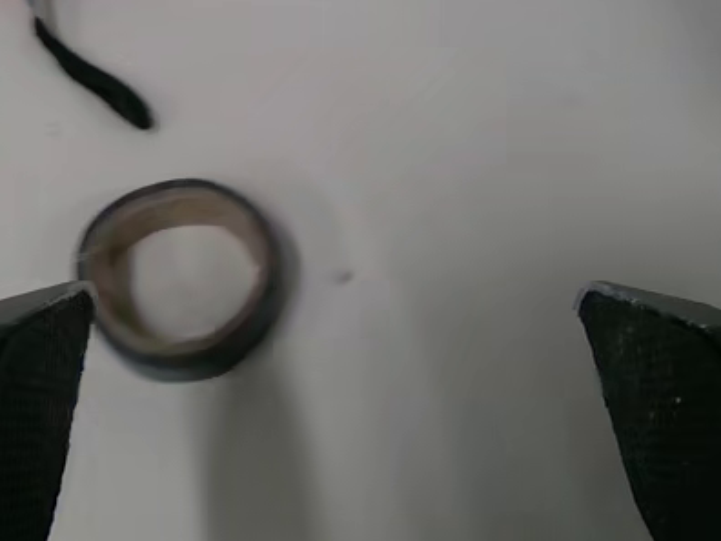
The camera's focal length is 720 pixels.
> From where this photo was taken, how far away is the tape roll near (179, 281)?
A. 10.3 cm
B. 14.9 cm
B
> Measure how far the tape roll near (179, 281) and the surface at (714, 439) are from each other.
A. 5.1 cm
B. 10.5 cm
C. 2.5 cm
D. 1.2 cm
B
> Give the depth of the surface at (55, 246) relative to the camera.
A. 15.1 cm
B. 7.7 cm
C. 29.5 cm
A
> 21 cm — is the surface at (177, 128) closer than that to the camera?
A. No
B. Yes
B
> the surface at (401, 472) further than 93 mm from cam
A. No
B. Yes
B
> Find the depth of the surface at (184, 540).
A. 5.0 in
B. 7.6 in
A
